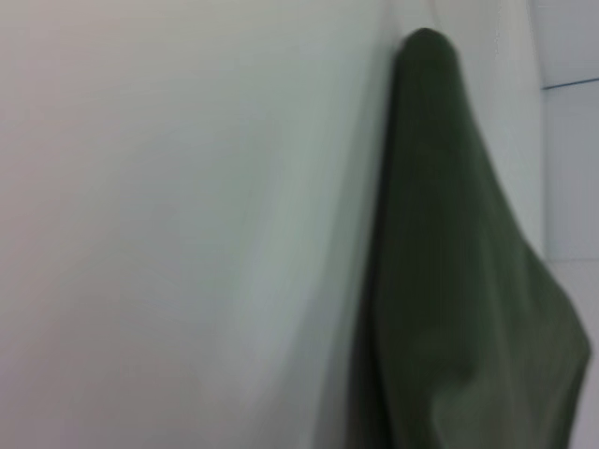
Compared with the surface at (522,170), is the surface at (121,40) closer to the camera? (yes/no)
yes

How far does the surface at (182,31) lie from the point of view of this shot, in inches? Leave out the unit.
5.8

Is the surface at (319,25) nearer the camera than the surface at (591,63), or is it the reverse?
surface at (319,25)

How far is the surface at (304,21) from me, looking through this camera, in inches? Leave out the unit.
8.3

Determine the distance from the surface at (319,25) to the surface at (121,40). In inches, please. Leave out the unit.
4.4

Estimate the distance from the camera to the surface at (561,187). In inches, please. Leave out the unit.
41.0

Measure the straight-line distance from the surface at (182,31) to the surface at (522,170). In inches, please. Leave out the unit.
27.9

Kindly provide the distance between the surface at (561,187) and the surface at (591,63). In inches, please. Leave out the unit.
9.9

